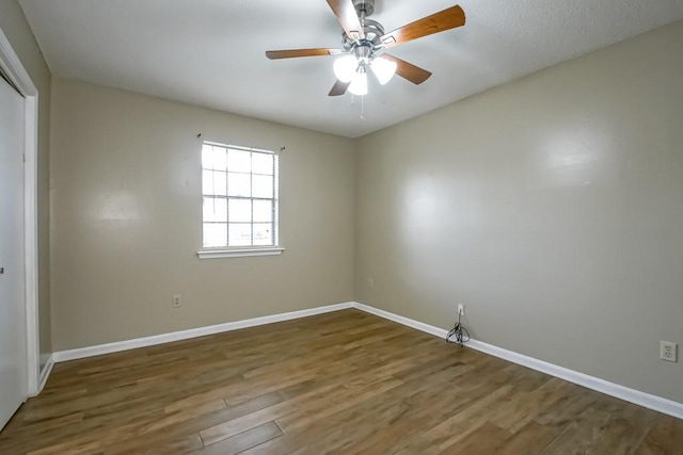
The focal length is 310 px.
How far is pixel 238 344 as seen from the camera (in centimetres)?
320

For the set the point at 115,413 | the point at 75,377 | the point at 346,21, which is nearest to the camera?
the point at 346,21

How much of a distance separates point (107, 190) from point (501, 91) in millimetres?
3821

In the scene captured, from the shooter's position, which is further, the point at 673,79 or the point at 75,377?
the point at 75,377

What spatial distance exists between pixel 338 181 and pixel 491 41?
2659 millimetres

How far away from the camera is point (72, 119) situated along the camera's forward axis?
9.24 feet

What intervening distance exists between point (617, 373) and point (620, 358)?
0.11 metres

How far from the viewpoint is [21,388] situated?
206 cm

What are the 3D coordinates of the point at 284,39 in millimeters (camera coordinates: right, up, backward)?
(-403, 1326, -2219)

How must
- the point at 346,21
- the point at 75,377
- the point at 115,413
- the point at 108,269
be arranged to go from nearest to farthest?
the point at 346,21
the point at 115,413
the point at 75,377
the point at 108,269

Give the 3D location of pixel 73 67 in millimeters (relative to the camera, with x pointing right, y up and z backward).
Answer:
(-2228, 1329, -2609)

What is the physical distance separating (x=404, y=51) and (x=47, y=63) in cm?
285

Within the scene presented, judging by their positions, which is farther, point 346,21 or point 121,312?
point 121,312

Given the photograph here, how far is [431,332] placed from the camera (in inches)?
139

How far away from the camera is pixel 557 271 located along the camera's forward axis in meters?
2.58

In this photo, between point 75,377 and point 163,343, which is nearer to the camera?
point 75,377

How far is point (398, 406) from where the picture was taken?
2113 mm

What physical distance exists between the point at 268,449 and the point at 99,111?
3.19m

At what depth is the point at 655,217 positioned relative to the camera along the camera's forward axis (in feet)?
6.92

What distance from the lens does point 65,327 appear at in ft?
9.19

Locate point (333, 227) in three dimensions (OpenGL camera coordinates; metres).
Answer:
(-0.11, 0.00, -4.52)

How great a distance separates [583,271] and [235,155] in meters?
3.61

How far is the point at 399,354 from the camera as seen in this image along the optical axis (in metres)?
3.00
